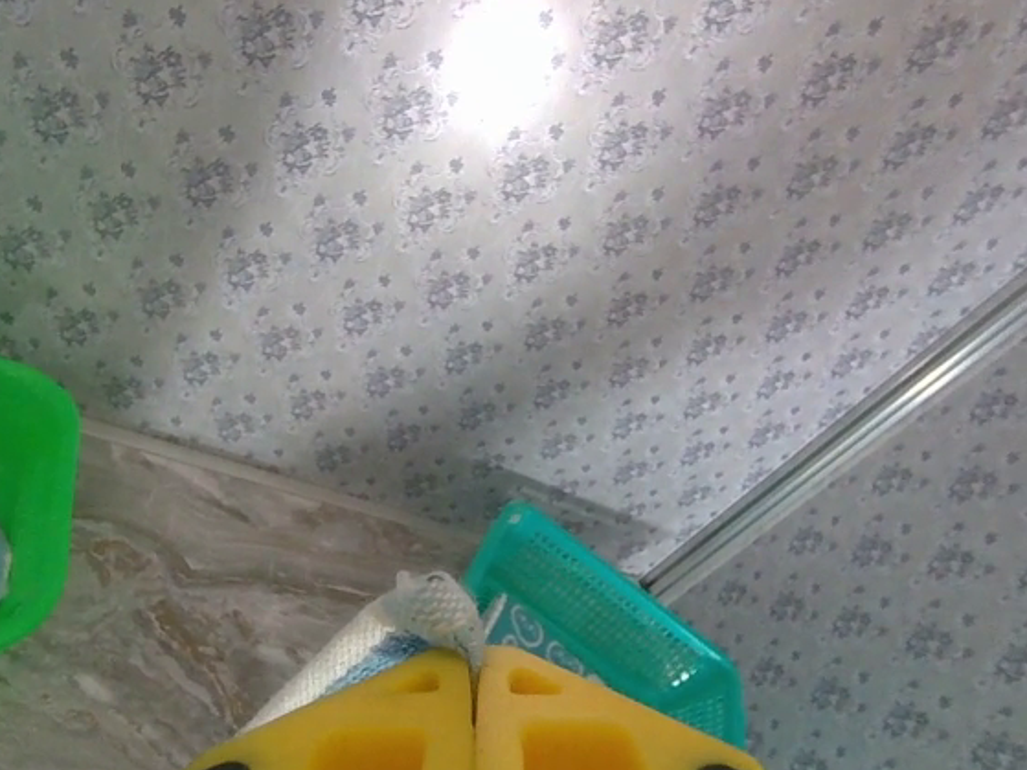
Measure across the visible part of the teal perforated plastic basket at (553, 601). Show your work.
Physical size ≈ 35.8 cm
Edge pixels: (480, 550), (740, 745)
Apparent size = sqrt((740 - 480)^2 + (745 - 550)^2) = 325 px
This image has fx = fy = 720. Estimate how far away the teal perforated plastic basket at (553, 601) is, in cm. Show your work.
Distance from the camera = focal length * physical size / apparent size = 720 * 35.8 / 325 = 79.3 cm
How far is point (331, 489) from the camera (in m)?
0.851
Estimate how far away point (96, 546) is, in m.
0.645
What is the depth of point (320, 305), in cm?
69.1
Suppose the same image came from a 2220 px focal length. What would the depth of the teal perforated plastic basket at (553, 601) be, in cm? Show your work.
Distance from the camera = focal length * physical size / apparent size = 2220 * 35.8 / 325 = 244.5 cm
